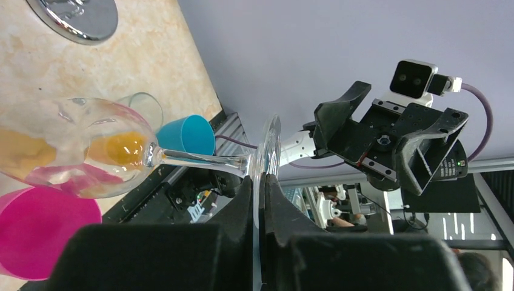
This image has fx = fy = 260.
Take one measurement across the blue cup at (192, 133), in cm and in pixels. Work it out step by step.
Actual size: about 9.4 cm
Endpoints: (158, 130), (214, 136)
Size in the image = sqrt((214 - 158)^2 + (136 - 130)^2) = 56 px
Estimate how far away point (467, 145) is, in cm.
71.2
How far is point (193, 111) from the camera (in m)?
0.688
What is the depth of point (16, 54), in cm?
35.9
